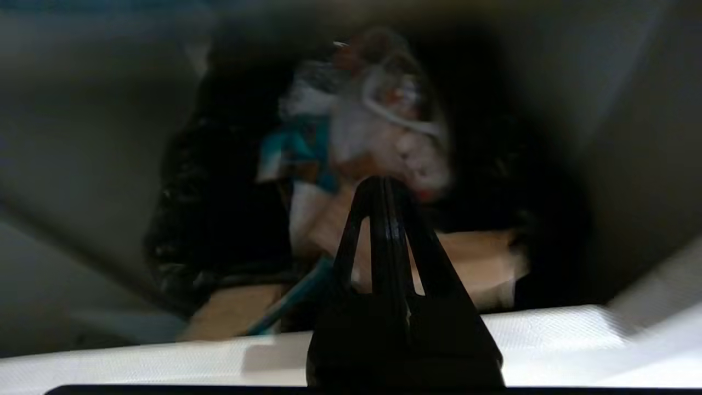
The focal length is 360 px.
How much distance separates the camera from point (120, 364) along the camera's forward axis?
0.16 meters
